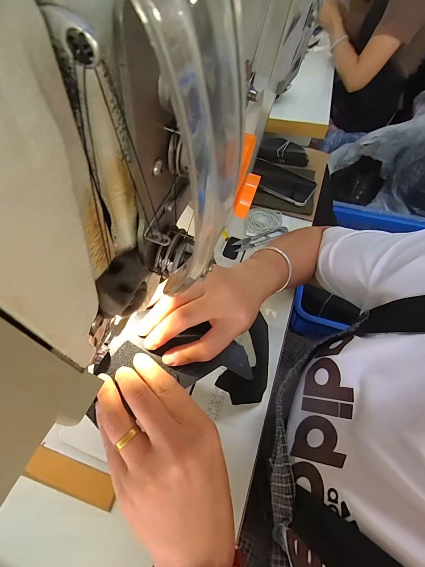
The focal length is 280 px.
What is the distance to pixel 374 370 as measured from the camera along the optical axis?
26.4 centimetres

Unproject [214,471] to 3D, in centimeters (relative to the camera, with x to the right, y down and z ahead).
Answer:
(0.1, 12.8, 18.8)

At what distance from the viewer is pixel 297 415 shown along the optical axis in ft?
1.004

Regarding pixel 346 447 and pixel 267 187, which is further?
pixel 267 187

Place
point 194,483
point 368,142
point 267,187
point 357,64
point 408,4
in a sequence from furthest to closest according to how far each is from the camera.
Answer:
1. point 368,142
2. point 357,64
3. point 408,4
4. point 267,187
5. point 194,483

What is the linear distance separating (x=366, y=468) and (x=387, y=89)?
1.289m

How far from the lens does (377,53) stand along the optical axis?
872 mm

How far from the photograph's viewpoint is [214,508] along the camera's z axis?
7.40 inches

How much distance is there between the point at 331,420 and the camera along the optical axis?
0.915 feet

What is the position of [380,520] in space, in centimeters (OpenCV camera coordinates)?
(11.7, 16.5, 19.3)

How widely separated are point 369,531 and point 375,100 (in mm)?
1319

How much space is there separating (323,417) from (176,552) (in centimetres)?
18.0

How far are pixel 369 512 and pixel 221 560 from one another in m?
0.111

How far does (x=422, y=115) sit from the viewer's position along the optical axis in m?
0.928

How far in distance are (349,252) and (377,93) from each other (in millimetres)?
1029

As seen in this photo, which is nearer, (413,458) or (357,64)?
(413,458)

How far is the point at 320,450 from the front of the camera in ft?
0.867

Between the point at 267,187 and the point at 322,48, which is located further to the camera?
the point at 322,48

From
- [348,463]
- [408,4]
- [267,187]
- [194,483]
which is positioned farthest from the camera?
[408,4]

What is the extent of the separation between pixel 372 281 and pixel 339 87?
0.995 m

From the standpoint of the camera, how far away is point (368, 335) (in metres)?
0.307

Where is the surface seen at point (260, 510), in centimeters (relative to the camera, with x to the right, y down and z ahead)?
(8.1, 38.4, 46.8)

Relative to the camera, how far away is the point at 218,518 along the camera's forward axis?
190mm
